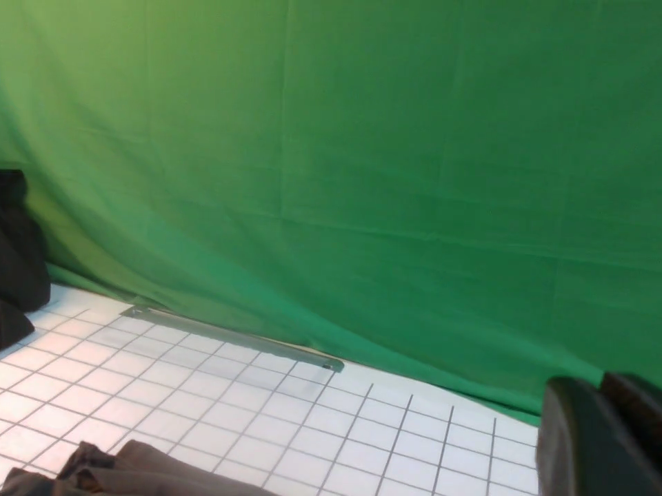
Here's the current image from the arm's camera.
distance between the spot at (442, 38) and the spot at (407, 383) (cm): 40.1
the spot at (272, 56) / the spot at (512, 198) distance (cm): 30.9
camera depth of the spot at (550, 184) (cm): 64.0
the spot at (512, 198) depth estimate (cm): 65.8
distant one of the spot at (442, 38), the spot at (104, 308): spot at (104, 308)
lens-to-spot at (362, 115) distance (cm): 69.4
